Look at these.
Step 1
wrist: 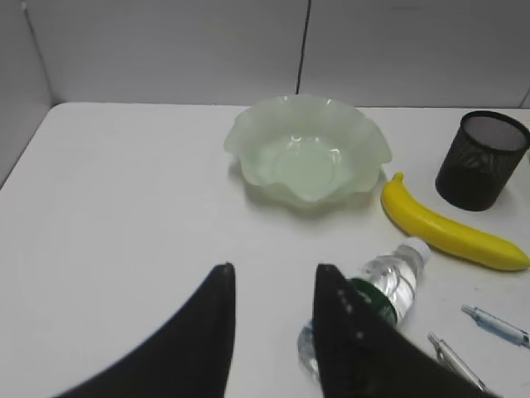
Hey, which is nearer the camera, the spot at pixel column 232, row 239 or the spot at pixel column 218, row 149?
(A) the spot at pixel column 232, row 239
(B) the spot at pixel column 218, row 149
(A)

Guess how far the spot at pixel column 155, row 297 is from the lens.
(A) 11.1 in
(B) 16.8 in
(B)

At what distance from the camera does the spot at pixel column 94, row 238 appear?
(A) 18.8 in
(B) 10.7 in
(A)

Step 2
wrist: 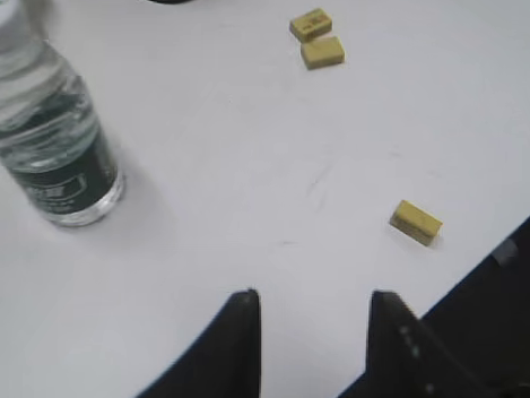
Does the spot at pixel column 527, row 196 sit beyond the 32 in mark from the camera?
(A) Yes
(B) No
(B)

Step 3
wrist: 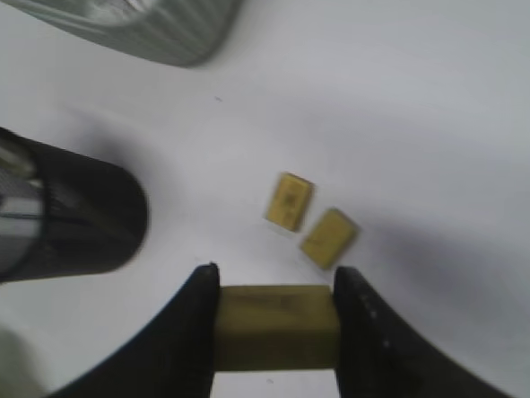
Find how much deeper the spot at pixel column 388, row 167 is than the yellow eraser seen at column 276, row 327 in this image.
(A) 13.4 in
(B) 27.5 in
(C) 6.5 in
(C)

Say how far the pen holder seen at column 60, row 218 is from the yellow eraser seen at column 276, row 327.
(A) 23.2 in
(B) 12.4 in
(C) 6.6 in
(C)

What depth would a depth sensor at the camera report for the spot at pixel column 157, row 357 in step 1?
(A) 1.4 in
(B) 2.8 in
(B)

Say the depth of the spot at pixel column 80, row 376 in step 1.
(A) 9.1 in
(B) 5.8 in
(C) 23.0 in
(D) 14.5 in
(D)

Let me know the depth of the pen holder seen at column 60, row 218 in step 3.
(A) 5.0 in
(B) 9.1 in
(B)

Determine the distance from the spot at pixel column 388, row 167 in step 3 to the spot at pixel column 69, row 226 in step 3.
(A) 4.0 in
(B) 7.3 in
(B)

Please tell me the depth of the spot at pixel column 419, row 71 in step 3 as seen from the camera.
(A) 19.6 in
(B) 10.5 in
(B)

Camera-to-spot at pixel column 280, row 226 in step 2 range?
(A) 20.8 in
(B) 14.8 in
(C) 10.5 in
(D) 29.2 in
(B)

